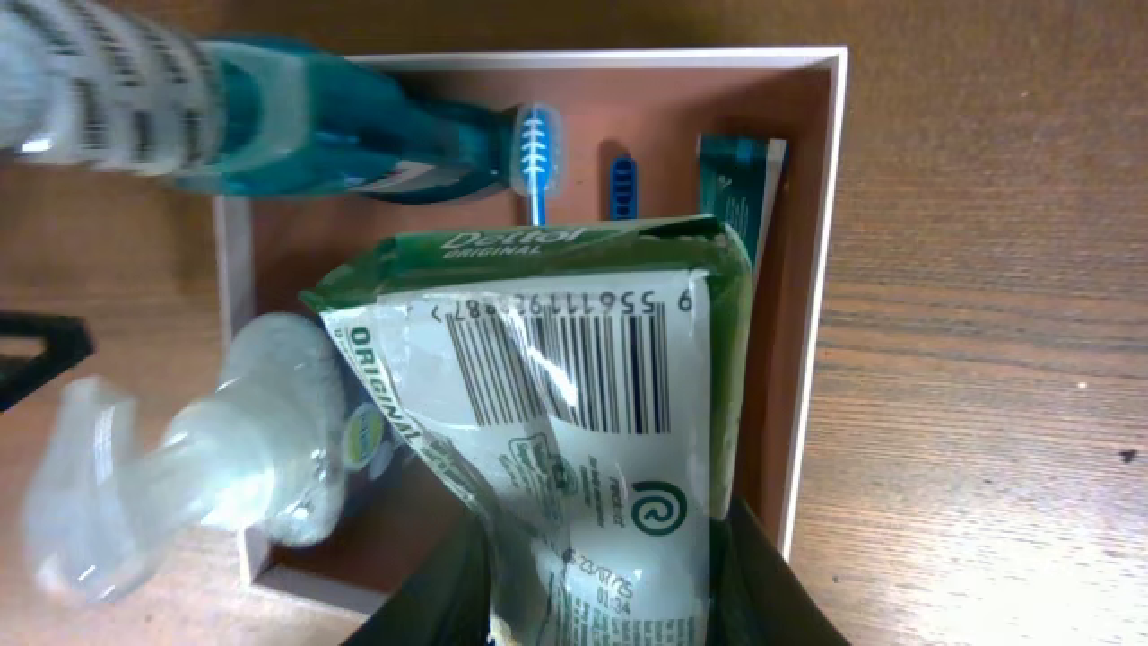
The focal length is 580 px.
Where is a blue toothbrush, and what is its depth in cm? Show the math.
Pixel: (535, 169)
Edges: (512, 165), (558, 165)
Apparent size = 558 - 512 = 46 px
Physical size ≈ 1.9 cm
Distance from the camera = focal length × physical size / apparent size = 580 × 1.9 / 46 = 24.0 cm
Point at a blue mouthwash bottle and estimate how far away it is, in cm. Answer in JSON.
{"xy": [244, 115], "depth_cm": 13.5}
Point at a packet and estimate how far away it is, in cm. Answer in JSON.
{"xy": [540, 343], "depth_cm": 6.4}
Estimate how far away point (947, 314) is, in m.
0.23
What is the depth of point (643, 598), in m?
0.07
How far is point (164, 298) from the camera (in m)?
0.33
